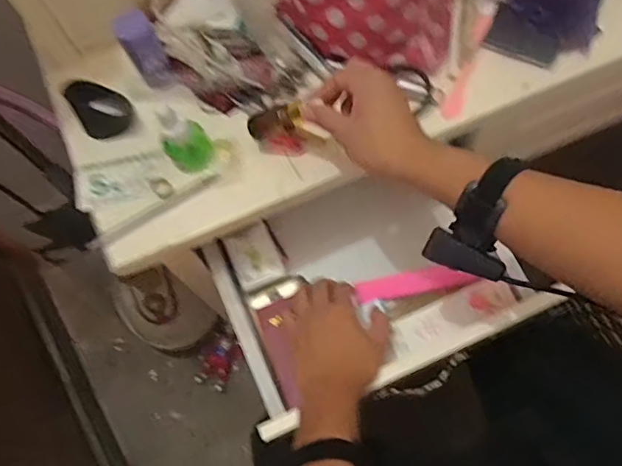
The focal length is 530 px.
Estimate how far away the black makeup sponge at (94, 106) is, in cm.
54.0
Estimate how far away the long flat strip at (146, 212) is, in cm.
51.6
